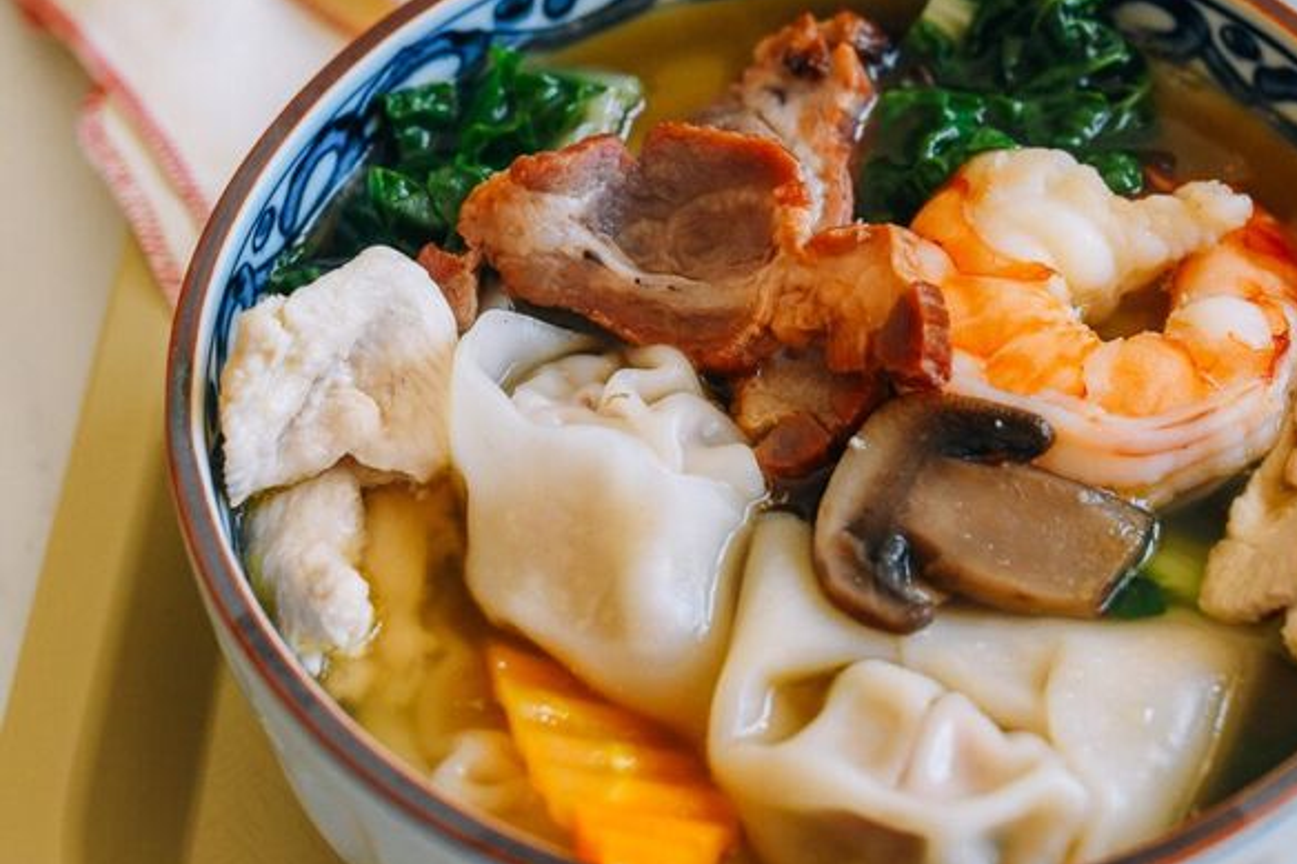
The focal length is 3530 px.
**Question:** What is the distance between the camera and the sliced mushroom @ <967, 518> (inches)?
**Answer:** about 16.4 inches

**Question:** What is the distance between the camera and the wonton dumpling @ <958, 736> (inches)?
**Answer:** about 15.8 inches

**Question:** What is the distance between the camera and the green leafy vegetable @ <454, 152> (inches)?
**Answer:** about 18.3 inches

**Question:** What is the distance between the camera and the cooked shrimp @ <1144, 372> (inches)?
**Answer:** about 16.8 inches

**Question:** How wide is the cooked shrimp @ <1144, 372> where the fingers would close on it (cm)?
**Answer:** about 5.1 centimetres

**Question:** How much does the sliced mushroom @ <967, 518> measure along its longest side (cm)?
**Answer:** about 4.0 centimetres

